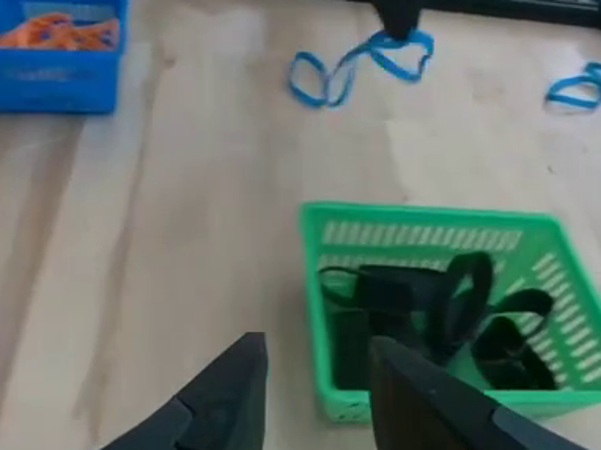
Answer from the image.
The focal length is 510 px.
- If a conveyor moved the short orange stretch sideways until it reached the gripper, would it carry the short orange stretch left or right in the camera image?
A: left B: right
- B
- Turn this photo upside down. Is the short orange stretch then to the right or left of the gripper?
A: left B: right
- B
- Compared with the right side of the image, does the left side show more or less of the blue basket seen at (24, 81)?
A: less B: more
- B
